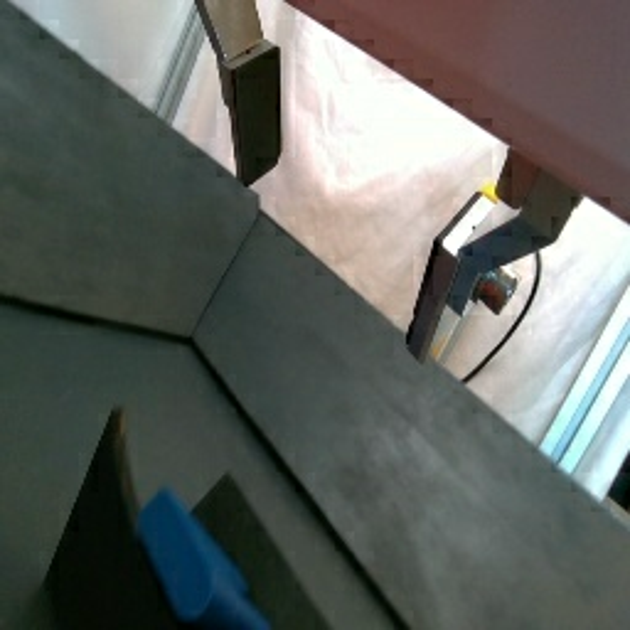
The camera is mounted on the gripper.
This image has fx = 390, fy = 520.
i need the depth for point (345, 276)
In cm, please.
Point (345, 276) sits about 61.6 centimeters away.
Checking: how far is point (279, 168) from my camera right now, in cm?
70.6 centimeters or so.
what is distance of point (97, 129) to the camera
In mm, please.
It's roughly 398 millimeters from the lens.
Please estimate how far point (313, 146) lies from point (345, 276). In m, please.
It comes to 0.194 meters.
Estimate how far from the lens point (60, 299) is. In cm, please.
Close to 34.7 centimeters.
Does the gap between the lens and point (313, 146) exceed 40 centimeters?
Yes
